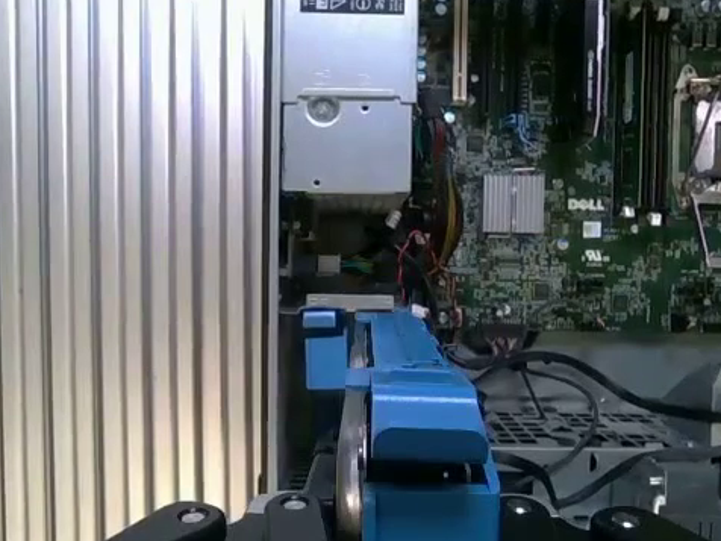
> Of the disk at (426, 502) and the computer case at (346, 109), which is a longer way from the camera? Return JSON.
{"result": "computer case"}
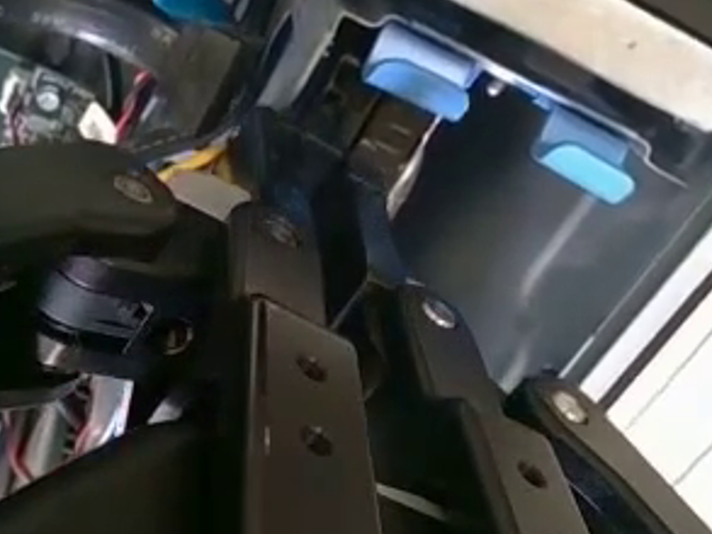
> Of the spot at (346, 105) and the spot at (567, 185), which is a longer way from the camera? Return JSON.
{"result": "spot at (567, 185)"}
